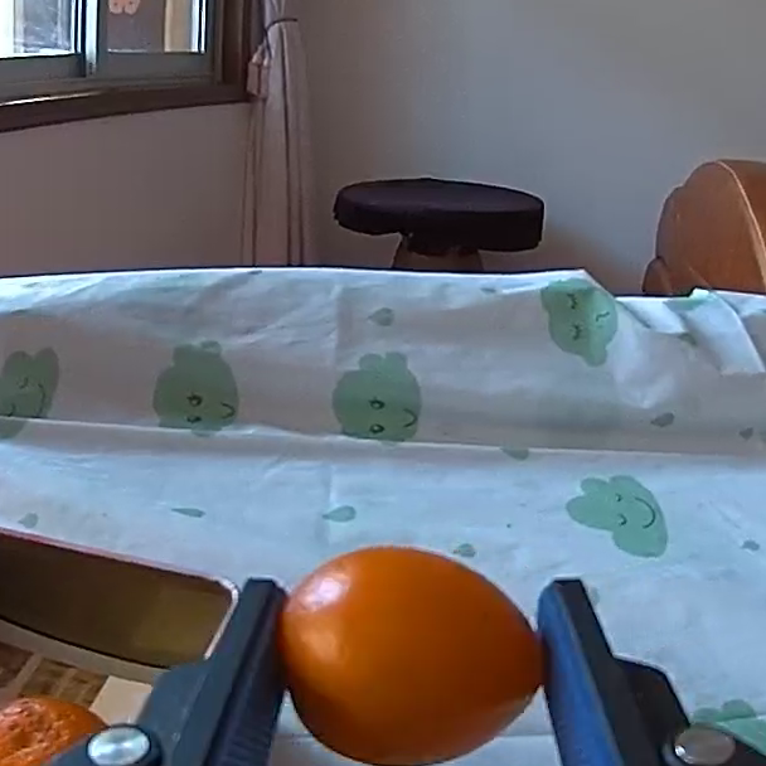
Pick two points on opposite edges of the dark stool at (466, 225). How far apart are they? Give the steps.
Real span ≈ 56.0 cm
Opposite edges: (336, 219), (541, 229)
Span in the image = sqrt((541 - 336)^2 + (229 - 219)^2) = 205 px
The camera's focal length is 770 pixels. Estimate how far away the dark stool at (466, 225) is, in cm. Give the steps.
Distance = focal length * real span / span in the image = 770 * 56.0 / 205 = 210.3 cm
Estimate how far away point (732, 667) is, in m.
0.237
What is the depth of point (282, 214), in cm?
229.1
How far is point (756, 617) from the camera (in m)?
0.260
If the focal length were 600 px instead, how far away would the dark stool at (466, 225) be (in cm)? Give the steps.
Distance = focal length * real span / span in the image = 600 * 56.0 / 205 = 163.9 cm
